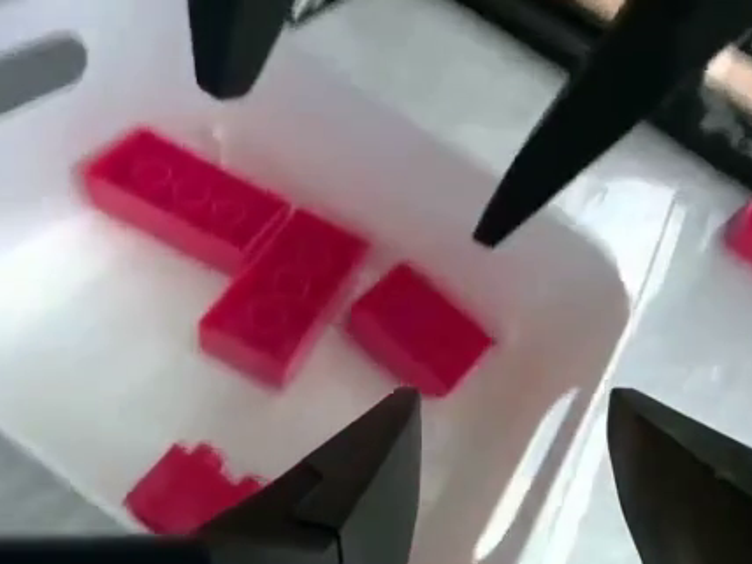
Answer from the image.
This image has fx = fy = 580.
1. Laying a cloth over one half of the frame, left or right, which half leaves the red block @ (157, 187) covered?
left
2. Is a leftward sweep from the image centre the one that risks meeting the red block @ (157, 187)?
yes
